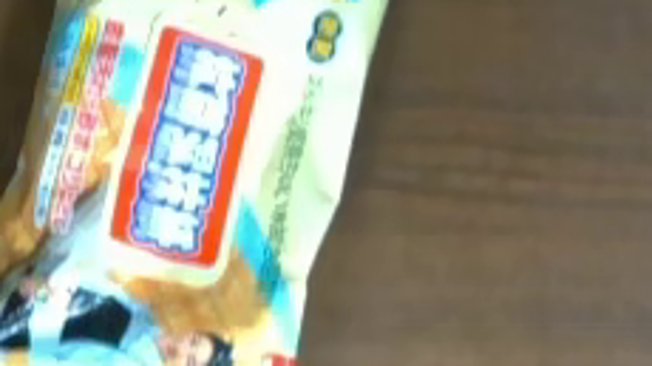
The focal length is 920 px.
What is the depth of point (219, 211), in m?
0.34
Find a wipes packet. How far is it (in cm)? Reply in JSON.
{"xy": [123, 327], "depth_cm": 32.1}
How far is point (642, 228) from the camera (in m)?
0.39
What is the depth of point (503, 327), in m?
0.38
